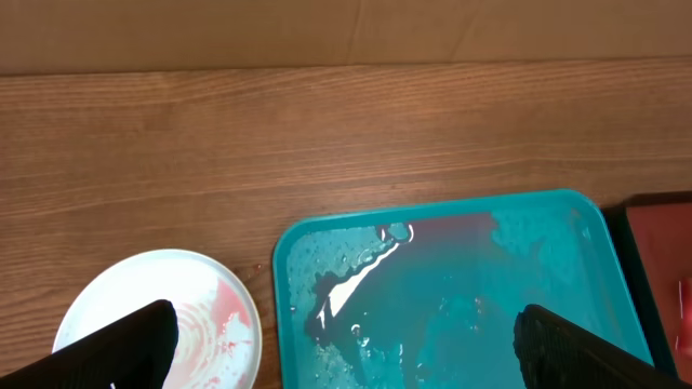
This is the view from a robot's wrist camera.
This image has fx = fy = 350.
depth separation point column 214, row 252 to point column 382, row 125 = 2.7 in
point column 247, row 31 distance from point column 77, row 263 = 12.2 in
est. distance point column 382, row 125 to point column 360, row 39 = 4.3 in
